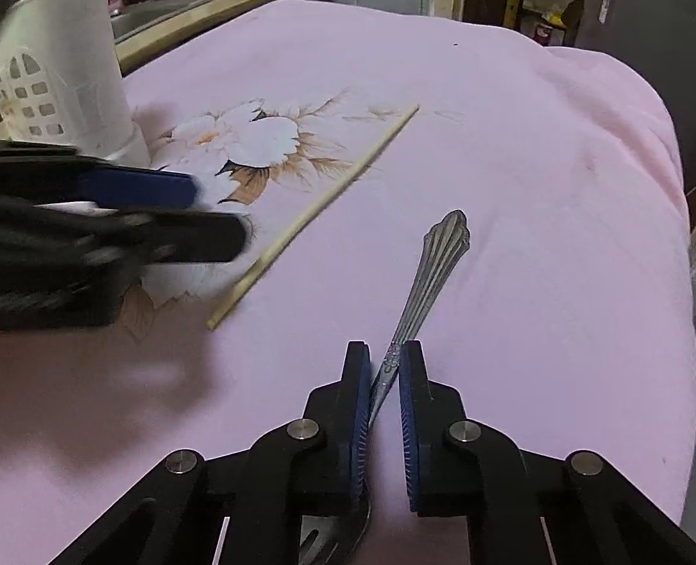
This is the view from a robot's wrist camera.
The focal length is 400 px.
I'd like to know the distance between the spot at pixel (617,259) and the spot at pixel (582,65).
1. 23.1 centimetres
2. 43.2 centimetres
1. 23.1 centimetres

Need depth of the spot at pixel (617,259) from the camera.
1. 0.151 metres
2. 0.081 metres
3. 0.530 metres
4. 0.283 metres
1. 0.151 metres

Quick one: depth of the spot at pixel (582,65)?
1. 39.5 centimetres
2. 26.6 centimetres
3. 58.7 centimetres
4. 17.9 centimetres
2. 26.6 centimetres

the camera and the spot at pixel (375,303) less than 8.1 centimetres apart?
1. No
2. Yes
1. No

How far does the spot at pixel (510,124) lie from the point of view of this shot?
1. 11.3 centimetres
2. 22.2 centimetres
2. 22.2 centimetres

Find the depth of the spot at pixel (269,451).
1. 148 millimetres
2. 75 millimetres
2. 75 millimetres

